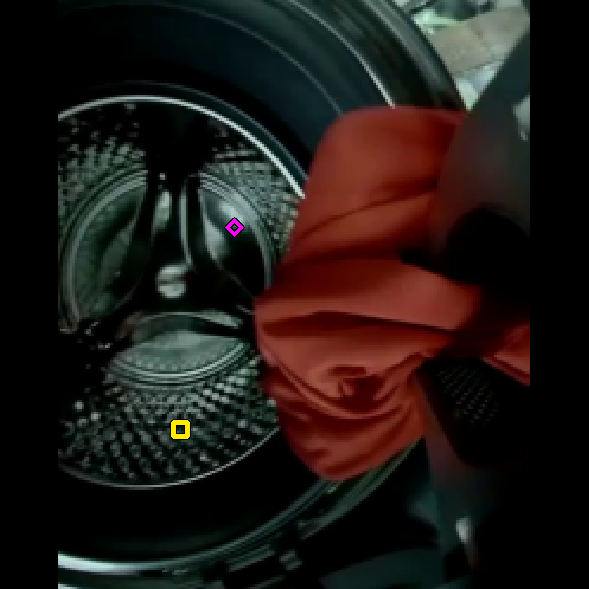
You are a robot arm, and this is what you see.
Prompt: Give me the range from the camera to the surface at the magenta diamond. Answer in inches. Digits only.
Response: 18

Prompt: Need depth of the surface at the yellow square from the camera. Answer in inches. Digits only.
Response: 12

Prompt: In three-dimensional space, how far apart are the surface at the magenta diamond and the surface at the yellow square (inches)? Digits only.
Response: 18

